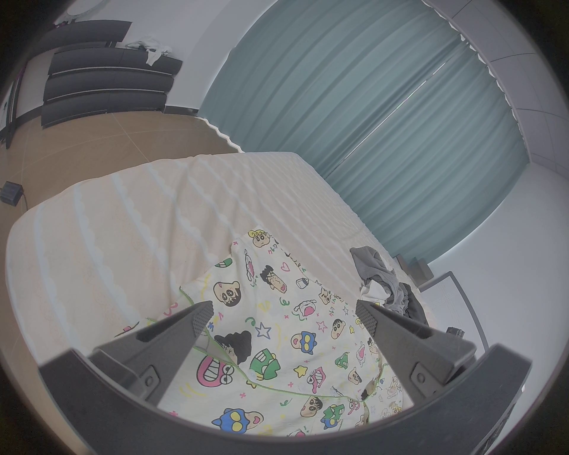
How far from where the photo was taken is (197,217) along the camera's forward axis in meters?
0.25

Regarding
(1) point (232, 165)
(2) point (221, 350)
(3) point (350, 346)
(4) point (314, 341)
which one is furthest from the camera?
(1) point (232, 165)

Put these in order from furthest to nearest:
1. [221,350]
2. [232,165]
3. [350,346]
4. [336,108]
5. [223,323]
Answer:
1. [336,108]
2. [232,165]
3. [350,346]
4. [223,323]
5. [221,350]

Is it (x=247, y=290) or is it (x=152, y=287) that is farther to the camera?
(x=247, y=290)

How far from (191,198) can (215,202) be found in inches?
2.00

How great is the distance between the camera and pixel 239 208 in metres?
0.34

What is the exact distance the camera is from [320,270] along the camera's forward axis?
0.40 m

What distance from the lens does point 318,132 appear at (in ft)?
4.11

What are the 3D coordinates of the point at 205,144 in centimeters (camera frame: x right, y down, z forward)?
(-75.8, -79.3, 126.3)

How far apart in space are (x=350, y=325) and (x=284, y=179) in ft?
1.86

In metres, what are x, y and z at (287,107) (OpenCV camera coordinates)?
(0.033, -1.121, 1.218)

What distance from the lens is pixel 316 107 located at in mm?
1146

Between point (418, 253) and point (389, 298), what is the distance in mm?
1630

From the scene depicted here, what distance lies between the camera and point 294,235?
42.2cm

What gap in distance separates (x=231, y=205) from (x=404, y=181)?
1.56 metres

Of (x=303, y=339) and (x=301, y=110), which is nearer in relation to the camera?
(x=303, y=339)

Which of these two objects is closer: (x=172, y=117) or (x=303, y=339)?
(x=303, y=339)

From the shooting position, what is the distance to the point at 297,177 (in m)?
0.78

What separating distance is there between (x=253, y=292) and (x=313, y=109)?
1.53 metres

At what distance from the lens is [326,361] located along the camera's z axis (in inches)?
8.68

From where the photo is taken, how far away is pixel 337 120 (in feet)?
3.77

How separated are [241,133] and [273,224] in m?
1.54

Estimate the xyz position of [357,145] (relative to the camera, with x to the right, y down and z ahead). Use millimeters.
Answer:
(655, -734, 1192)
